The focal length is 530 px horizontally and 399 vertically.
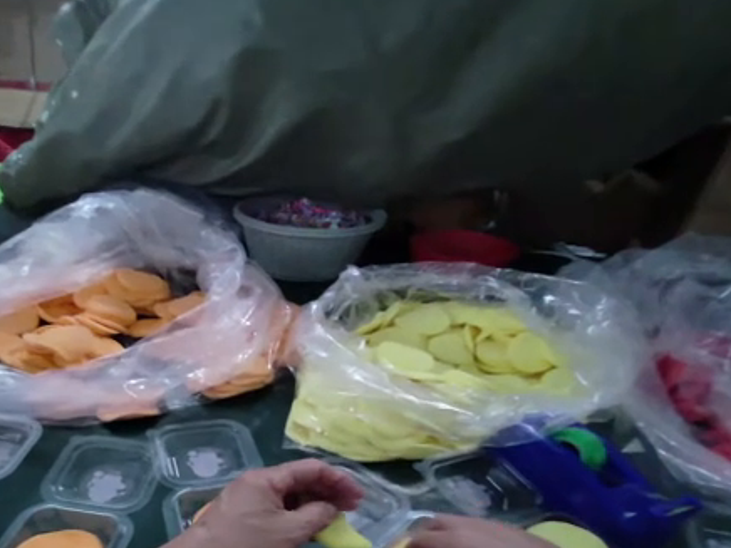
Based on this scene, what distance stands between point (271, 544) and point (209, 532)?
34mm

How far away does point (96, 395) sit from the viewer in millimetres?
455

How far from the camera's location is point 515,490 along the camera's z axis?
44.6 cm

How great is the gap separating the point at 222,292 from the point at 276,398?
0.165 meters

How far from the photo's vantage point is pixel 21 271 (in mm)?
512

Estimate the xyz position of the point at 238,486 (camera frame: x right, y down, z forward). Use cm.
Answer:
(-6.6, 15.2, 26.6)

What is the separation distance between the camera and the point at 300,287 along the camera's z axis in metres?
0.951

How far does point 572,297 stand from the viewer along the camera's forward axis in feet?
2.002

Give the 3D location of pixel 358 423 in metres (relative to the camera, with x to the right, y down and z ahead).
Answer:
(0.000, 0.172, 0.470)

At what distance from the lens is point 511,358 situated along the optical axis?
658mm

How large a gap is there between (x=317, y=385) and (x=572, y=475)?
9.29 inches

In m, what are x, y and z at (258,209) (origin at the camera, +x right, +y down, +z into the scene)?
(-0.179, -0.138, 0.957)

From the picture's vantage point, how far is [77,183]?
2.685 feet

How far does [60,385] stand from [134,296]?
268 millimetres

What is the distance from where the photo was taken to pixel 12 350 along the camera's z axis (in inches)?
21.29

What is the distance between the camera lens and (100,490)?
1.202ft

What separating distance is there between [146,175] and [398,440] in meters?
0.672
